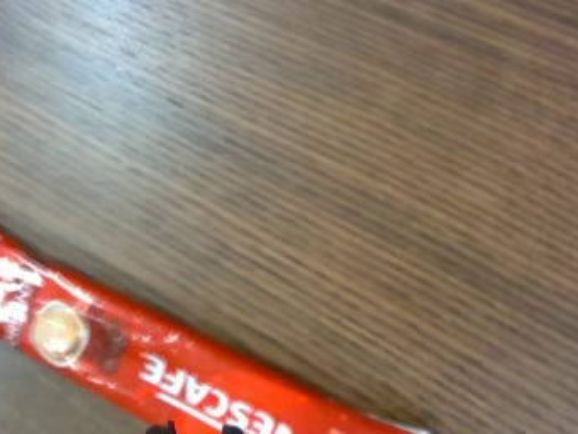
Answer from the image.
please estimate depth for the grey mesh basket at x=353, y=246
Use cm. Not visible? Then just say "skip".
skip
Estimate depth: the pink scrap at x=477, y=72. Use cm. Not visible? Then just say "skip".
skip
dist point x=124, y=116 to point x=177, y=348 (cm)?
6.6cm
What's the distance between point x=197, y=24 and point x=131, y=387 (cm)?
10.0cm
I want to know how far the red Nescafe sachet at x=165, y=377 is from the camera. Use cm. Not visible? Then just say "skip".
14.0cm
